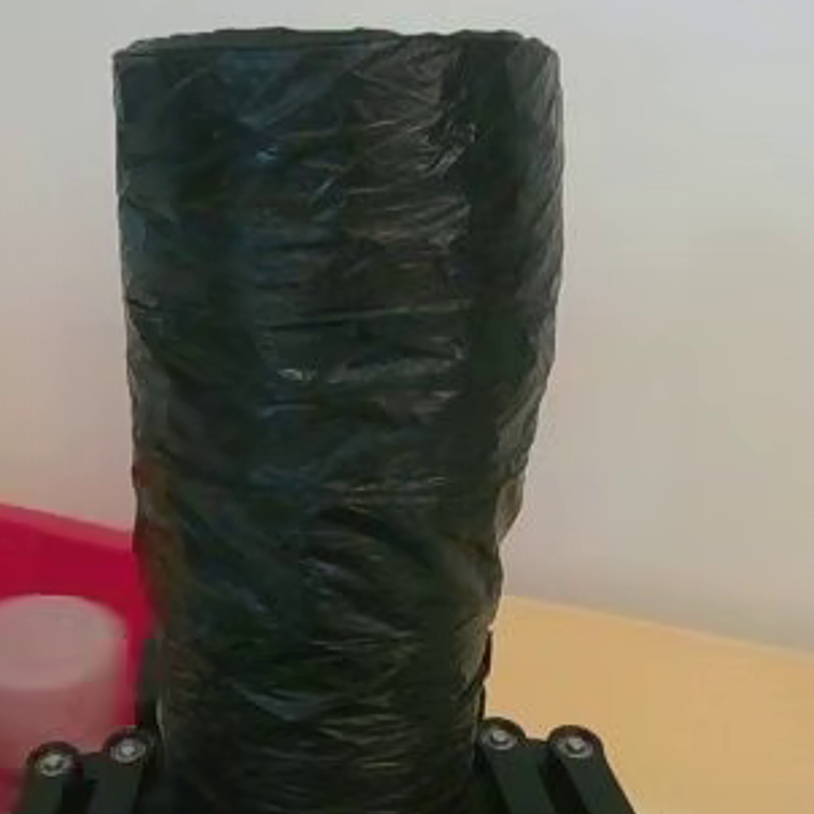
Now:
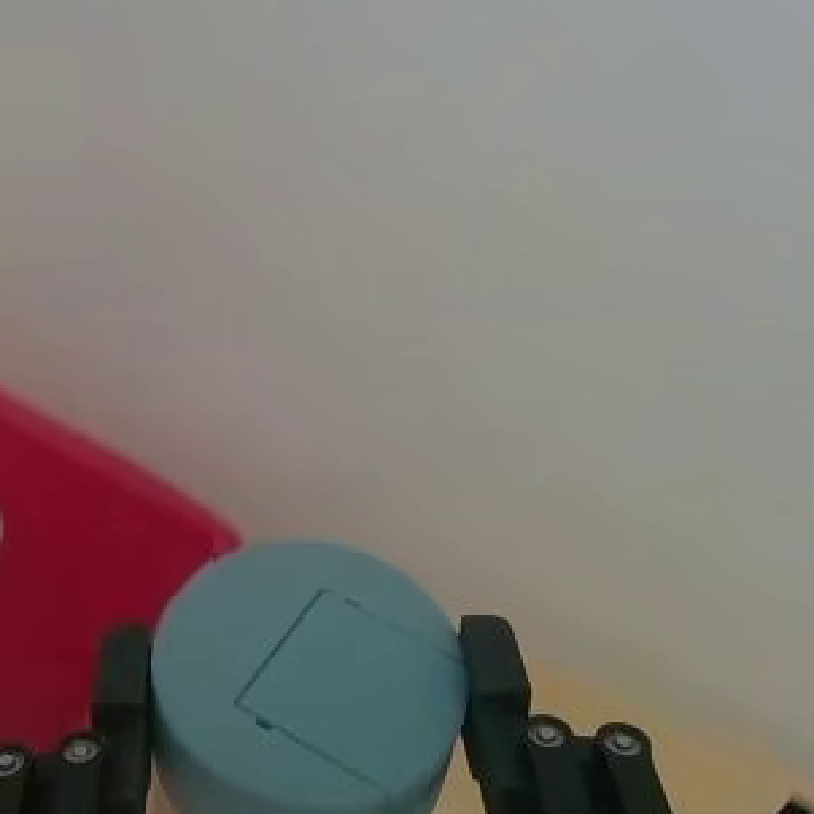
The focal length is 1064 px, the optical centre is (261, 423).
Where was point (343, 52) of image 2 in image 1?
hidden
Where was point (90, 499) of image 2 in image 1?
hidden
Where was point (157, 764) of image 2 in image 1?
on the gripper
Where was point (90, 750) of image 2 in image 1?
on the gripper
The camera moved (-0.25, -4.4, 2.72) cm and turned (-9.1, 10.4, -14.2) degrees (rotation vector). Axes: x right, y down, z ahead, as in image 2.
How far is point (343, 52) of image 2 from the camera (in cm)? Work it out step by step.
In image 1: hidden, so can't triangulate
Depth ≈ 38.6 cm
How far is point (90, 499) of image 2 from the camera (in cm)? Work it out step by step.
In image 1: hidden, so can't triangulate
Depth ≈ 42.9 cm
